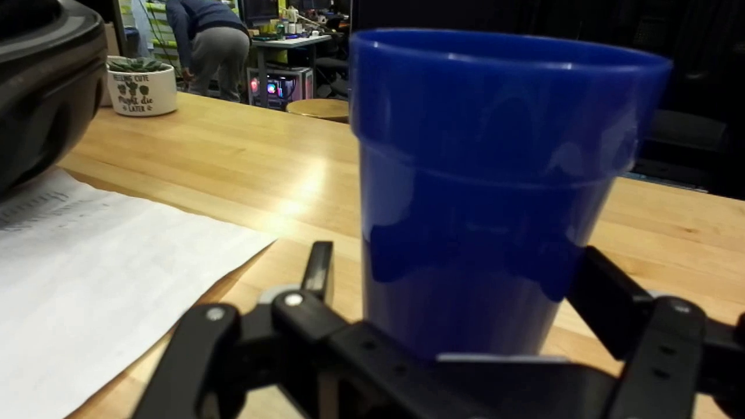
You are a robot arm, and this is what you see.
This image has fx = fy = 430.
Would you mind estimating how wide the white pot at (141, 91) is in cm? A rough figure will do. roughly 6 cm
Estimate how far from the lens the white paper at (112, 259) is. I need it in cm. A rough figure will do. It's 27 cm away.
